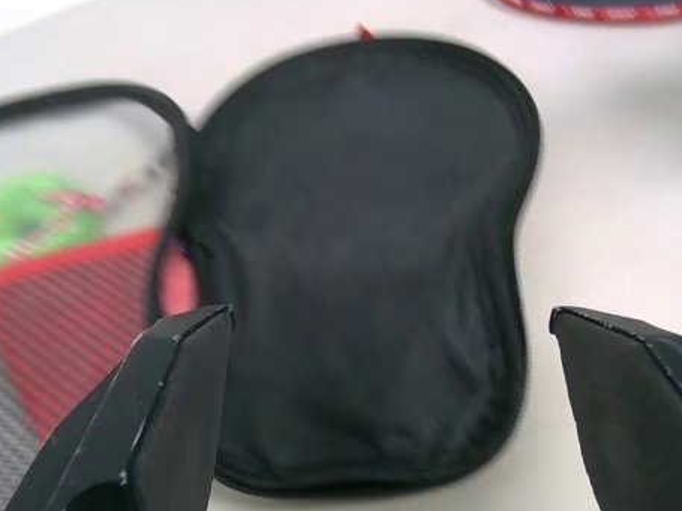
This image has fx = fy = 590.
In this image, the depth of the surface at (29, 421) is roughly 19.4 centimetres.
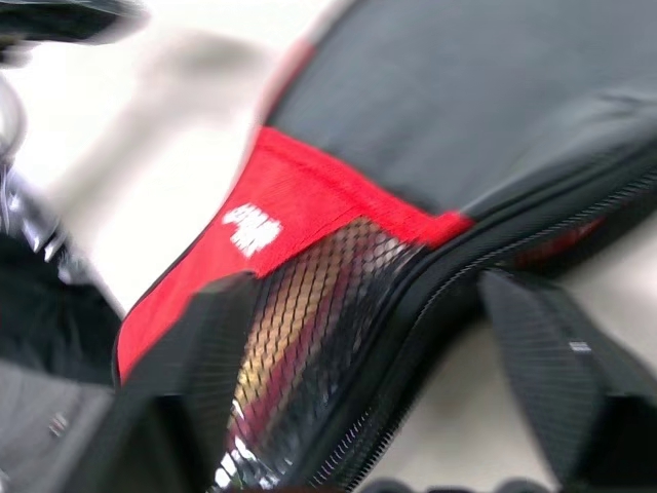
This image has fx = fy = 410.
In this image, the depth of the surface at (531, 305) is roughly 8.1 centimetres.
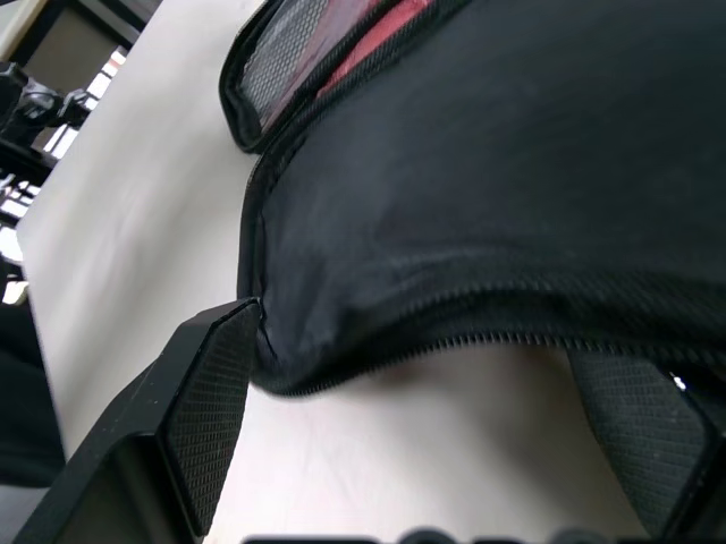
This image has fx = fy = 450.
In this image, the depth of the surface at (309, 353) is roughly 11.9 centimetres.
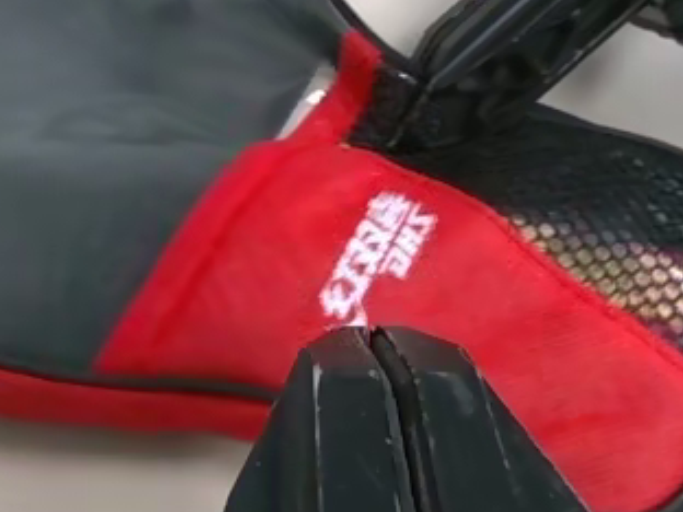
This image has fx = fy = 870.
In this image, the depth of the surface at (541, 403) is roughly 18.9 centimetres.
